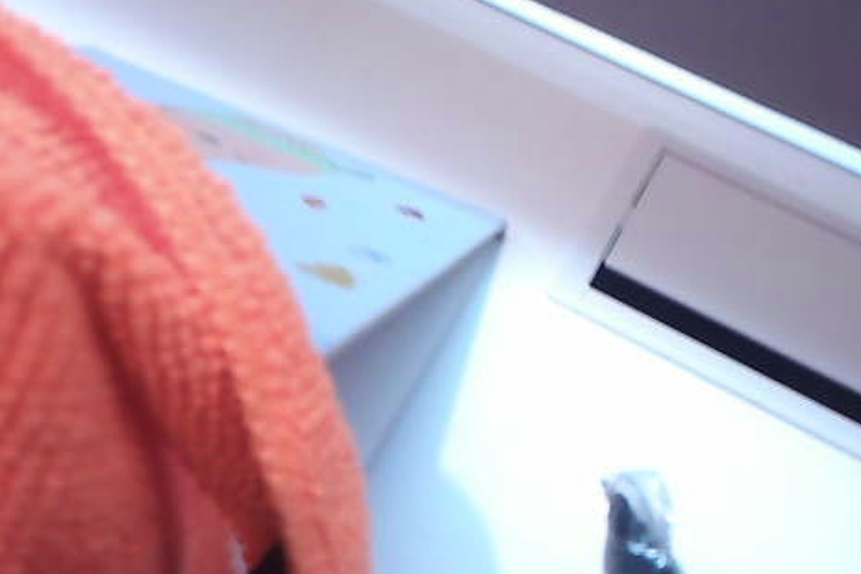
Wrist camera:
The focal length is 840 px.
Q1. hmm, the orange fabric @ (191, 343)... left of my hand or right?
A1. Left

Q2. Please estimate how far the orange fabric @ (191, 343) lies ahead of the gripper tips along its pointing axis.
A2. 7 mm

